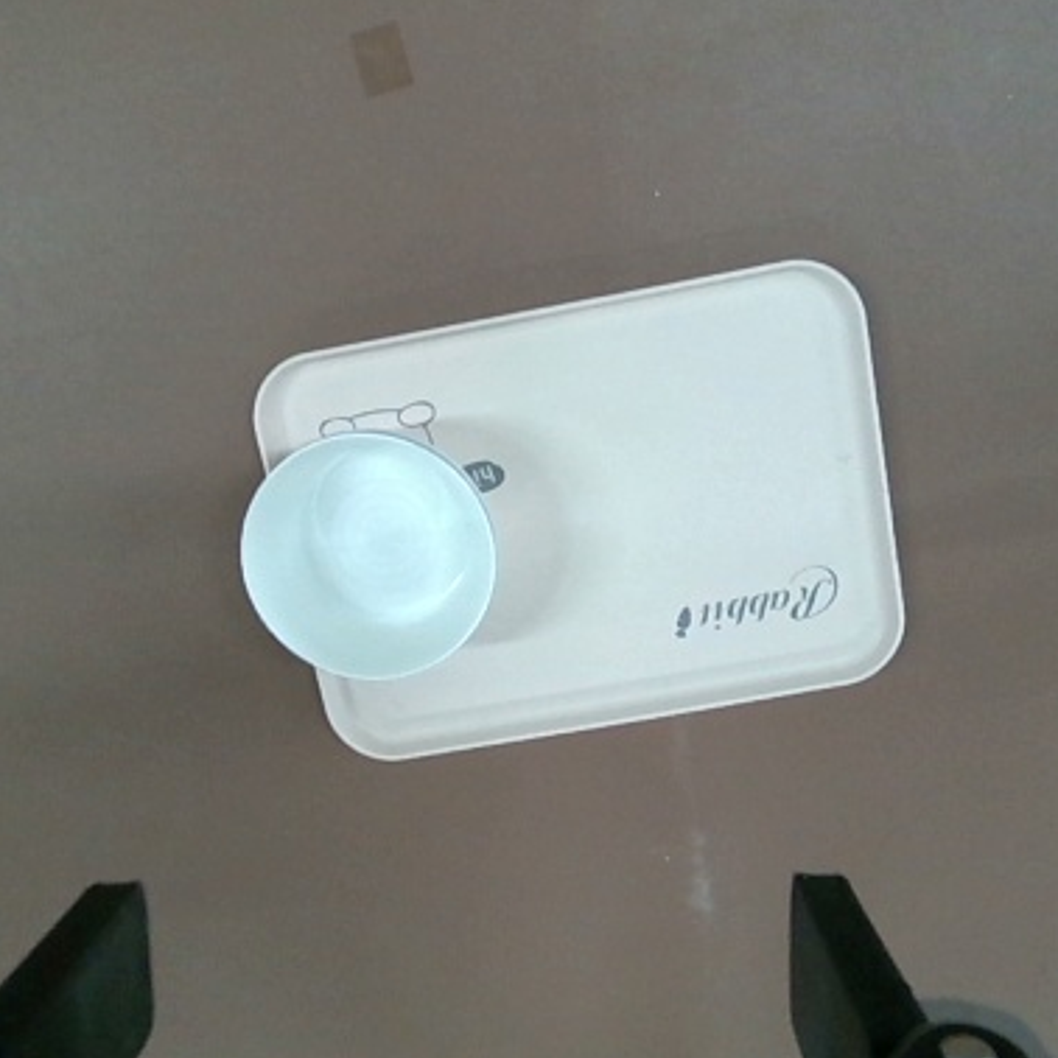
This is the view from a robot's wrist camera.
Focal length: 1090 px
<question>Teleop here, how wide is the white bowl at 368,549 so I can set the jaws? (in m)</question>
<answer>0.118</answer>
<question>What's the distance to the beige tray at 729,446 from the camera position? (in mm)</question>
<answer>546</answer>
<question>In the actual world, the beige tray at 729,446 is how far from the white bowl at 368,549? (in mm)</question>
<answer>189</answer>
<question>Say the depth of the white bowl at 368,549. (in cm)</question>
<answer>54.8</answer>
